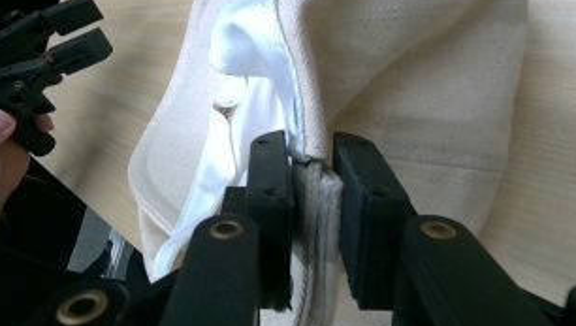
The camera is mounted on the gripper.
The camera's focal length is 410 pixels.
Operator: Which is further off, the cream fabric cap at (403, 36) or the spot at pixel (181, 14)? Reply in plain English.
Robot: I think the spot at pixel (181, 14).
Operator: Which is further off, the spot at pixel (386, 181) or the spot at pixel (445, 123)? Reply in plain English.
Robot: I think the spot at pixel (445, 123).
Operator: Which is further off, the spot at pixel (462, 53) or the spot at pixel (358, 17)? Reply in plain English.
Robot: I think the spot at pixel (462, 53).
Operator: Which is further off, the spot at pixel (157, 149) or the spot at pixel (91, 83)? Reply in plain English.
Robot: I think the spot at pixel (91, 83).
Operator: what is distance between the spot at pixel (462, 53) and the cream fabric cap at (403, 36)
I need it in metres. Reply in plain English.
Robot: I'd say 0.038 metres.
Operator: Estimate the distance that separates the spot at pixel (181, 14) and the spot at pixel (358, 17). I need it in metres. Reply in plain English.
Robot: It comes to 0.270 metres.
